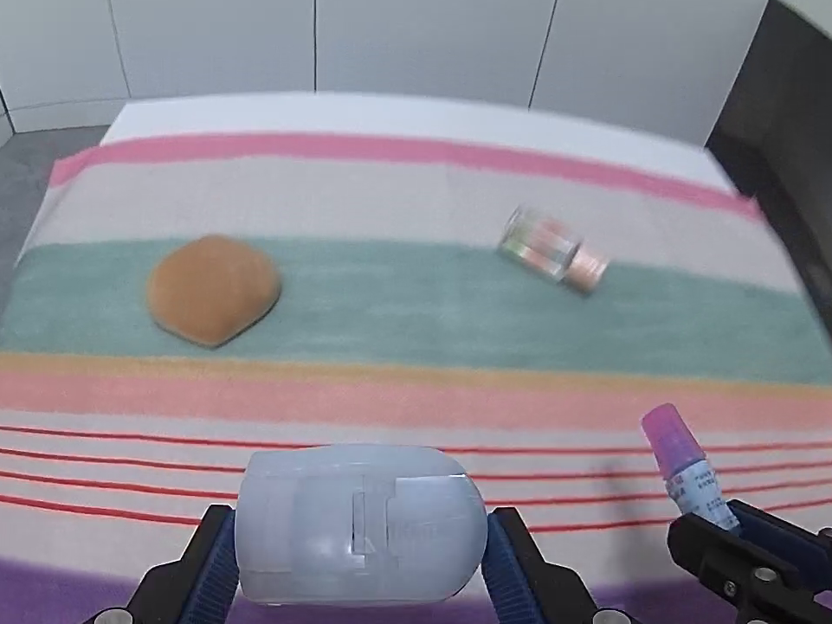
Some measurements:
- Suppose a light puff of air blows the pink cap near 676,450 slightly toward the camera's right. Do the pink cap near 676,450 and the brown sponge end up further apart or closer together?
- Further apart
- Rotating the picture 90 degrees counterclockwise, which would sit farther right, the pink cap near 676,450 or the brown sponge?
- The pink cap
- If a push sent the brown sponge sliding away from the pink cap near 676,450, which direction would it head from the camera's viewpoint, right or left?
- Left
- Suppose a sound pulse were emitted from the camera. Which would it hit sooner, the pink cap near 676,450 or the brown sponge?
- The pink cap
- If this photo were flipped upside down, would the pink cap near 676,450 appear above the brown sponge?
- Yes
